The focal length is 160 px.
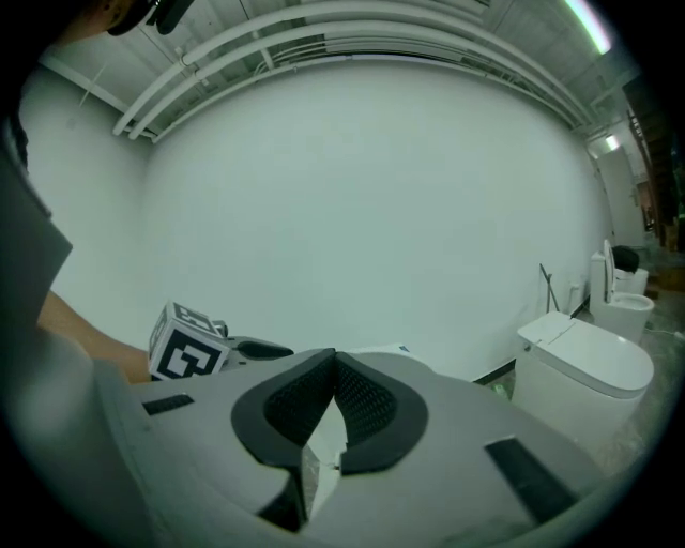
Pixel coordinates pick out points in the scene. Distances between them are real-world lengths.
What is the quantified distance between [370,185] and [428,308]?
0.668 meters

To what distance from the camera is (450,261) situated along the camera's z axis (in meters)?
0.716

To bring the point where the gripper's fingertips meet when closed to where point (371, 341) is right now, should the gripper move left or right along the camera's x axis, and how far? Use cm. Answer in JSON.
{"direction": "right", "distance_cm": 17.3}

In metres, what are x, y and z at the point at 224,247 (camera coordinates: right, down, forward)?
(-0.626, -0.138, 0.780)

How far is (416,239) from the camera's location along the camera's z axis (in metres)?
0.722

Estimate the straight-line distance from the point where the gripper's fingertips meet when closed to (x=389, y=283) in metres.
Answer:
0.675

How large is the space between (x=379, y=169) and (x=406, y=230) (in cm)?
33.8

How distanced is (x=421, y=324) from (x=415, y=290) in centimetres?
17.9

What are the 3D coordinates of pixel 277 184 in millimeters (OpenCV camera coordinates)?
(-312, -457, 751)

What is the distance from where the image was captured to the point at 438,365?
741mm

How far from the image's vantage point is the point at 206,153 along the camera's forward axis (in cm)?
77.8

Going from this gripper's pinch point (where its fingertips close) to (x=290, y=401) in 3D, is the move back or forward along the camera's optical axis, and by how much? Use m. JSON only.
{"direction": "back", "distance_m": 0.038}

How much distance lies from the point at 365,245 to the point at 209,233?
884 millimetres

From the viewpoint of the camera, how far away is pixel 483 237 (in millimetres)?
700

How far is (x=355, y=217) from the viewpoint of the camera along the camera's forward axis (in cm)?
73.3

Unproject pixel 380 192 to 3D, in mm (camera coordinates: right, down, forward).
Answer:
(205, -391, 723)

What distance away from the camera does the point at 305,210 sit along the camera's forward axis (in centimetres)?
74.5

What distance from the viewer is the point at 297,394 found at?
72mm

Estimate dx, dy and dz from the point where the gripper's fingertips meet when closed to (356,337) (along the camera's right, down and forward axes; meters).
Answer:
(0.098, 0.263, 0.648)

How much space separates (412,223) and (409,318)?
462 mm

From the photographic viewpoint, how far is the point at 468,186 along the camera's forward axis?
0.694m

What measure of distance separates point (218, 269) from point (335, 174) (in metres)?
0.803
